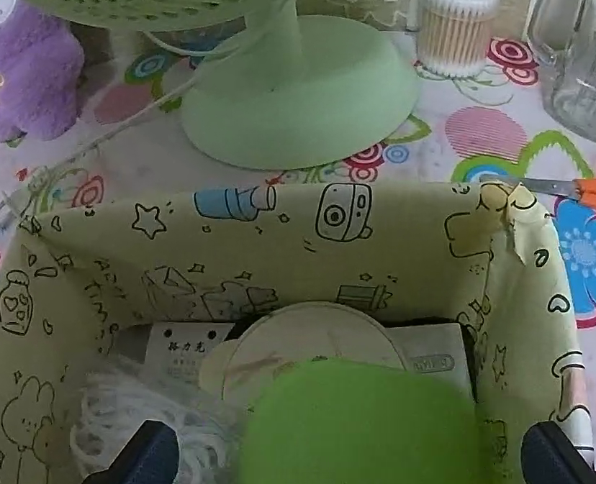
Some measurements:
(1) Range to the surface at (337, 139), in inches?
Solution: The camera is 10.8 inches from the surface at (337, 139).
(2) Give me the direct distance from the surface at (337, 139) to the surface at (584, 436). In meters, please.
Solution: I'd say 0.226 meters.
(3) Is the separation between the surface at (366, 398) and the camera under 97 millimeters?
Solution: No.
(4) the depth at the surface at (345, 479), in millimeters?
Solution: Approximately 123 millimeters.
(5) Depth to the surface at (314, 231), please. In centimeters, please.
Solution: The camera is 14.2 centimeters from the surface at (314, 231).
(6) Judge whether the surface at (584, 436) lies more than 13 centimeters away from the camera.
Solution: No.
